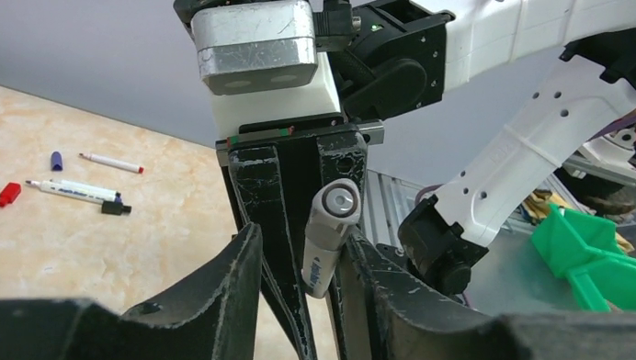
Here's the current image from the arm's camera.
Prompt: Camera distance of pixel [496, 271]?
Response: 64.9 centimetres

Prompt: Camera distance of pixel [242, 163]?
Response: 16.8 centimetres

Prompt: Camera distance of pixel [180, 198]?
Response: 54.2 centimetres

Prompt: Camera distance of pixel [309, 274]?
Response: 14.1 centimetres

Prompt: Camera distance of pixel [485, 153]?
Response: 41.3 centimetres

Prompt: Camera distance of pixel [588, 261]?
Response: 65.1 centimetres

